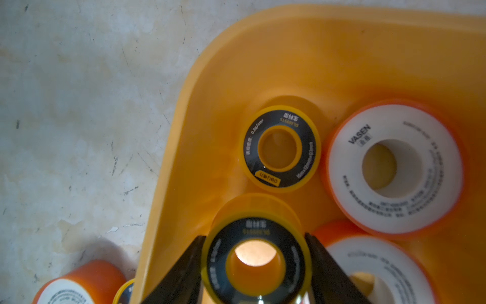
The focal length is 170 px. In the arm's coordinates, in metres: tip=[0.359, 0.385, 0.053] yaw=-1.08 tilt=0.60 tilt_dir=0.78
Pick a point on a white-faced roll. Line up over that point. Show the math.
White-faced roll: at (393, 211)
Spot straight below the gripper: (249, 245)
Offset right in the picture ≈ 0.079 m
Offset up in the picture ≈ 0.019 m
Picture right, in the arm's axes = (cos(yaw), sin(yaw)) = (cos(-1.08), sin(-1.08)) = (0.471, -0.882)
Picture up, in the arm's axes = (-sin(yaw), cos(yaw)) = (0.882, 0.471)
Move = offset right × picture right + offset up × picture up = 0.079 × (0.471, -0.882) + 0.019 × (0.882, 0.471) = (0.054, -0.061) m
New position = tip + move = (0.359, 0.385) + (0.054, -0.061) = (0.413, 0.324) m
Length of the move = √(0.054² + (-0.061)²) = 0.081 m
Already lined up (within 0.02 m)? 0.081 ≥ 0.02, so no
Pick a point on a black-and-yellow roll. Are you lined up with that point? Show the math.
Black-and-yellow roll: at (255, 216)
Spot straight below the gripper: (249, 245)
Offset right in the picture ≈ 0.007 m
Offset up in the picture ≈ 0.020 m
Picture right, in the arm's axes = (cos(yaw), sin(yaw)) = (cos(-1.08), sin(-1.08)) = (0.471, -0.882)
Picture up, in the arm's axes = (-sin(yaw), cos(yaw)) = (0.882, 0.471)
Move = offset right × picture right + offset up × picture up = 0.007 × (0.471, -0.882) + 0.020 × (0.882, 0.471) = (0.021, 0.003) m
New position = tip + move = (0.359, 0.385) + (0.021, 0.003) = (0.380, 0.388) m
Length of the move = √(0.021² + 0.003²) = 0.021 m
Lined up (within 0.02 m)? 0.021 ≥ 0.02, so no
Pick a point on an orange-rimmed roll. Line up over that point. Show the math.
Orange-rimmed roll: at (90, 285)
Spot straight below the gripper: (249, 245)
Offset right in the picture ≈ -0.119 m
Offset up in the picture ≈ -0.040 m
Picture right, in the arm's axes = (cos(yaw), sin(yaw)) = (cos(-1.08), sin(-1.08)) = (0.471, -0.882)
Picture up, in the arm's axes = (-sin(yaw), cos(yaw)) = (0.882, 0.471)
Move = offset right × picture right + offset up × picture up = -0.119 × (0.471, -0.882) + (-0.040) × (0.882, 0.471) = (-0.091, 0.086) m
New position = tip + move = (0.359, 0.385) + (-0.091, 0.086) = (0.268, 0.471) m
Length of the move = √((-0.091)² + 0.086²) = 0.125 m
Already lined up (within 0.02 m)? 0.125 ≥ 0.02, so no
